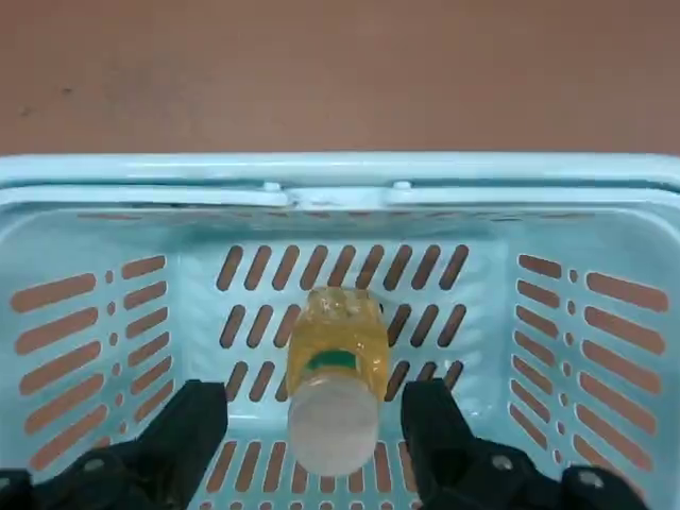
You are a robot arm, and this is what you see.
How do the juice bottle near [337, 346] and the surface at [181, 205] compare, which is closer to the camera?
The surface at [181, 205].
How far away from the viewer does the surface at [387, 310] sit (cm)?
32.7 cm.
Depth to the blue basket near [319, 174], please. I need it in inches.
5.5 in.
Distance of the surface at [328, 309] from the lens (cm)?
27.0 cm.
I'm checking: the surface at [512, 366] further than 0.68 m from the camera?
No.
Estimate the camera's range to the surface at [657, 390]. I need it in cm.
18.5 cm.
